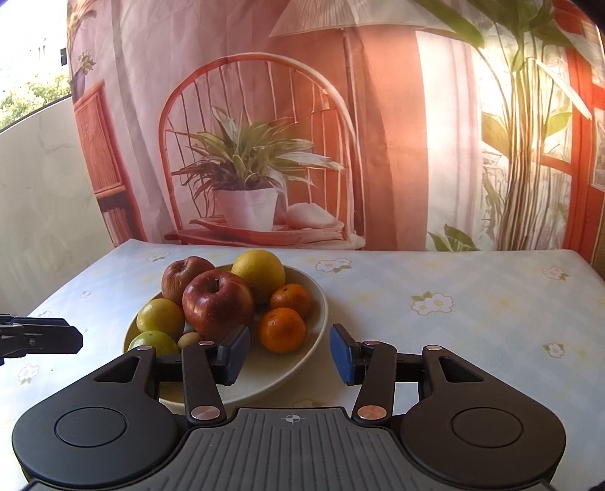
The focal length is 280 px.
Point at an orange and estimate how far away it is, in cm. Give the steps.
Pixel: (282, 329)
Opposite edges: (259, 338), (304, 323)
Size in pixels = √((304 − 259)² + (338 − 323)²) = 47 px
Real size ≈ 3.8 cm
Distance = focal length × real size / size in pixels = 280 × 3.8 / 47 = 22.6 cm
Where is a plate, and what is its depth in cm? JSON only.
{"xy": [265, 370], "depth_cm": 21.0}
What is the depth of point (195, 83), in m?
0.415
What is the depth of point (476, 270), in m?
0.286
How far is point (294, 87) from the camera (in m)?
0.376
